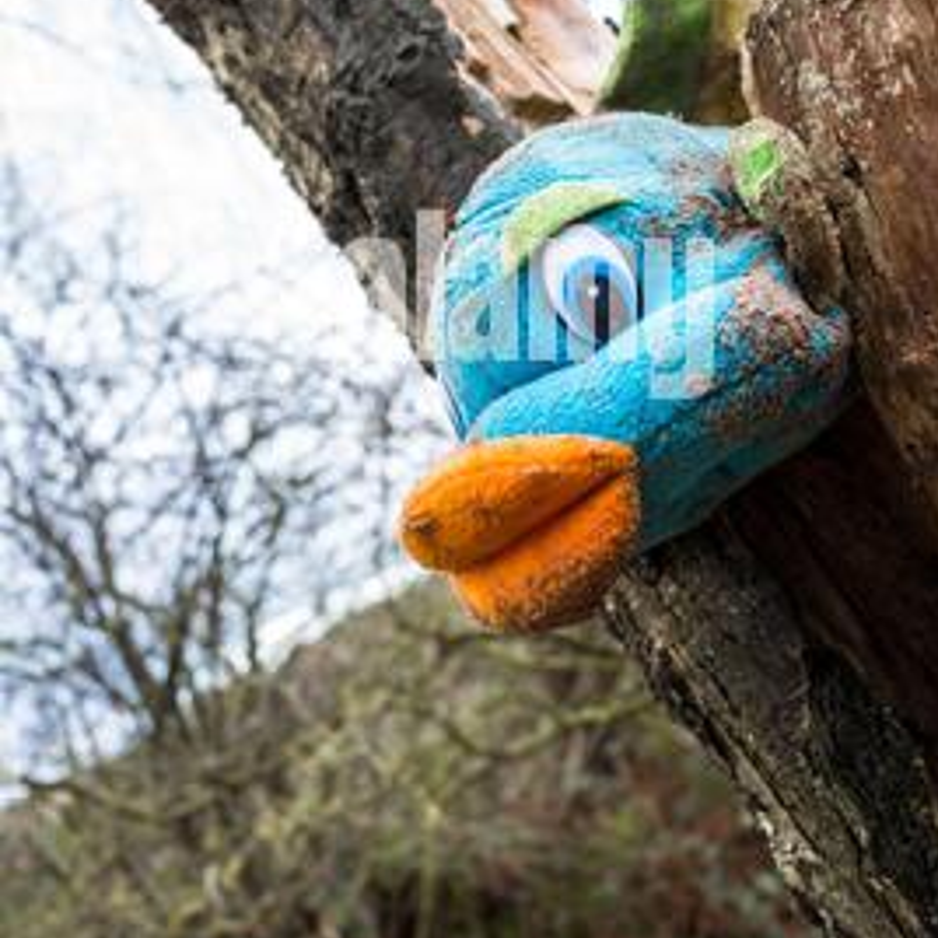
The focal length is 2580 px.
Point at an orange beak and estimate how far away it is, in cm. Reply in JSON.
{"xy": [526, 526], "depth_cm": 89.6}
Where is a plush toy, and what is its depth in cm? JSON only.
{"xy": [617, 355], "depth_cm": 89.8}
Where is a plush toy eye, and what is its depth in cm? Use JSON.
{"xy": [589, 285], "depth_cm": 92.7}
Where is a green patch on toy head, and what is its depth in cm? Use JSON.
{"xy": [554, 215], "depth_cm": 93.9}
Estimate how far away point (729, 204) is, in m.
0.968
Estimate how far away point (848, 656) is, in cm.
101.4
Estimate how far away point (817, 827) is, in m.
1.040
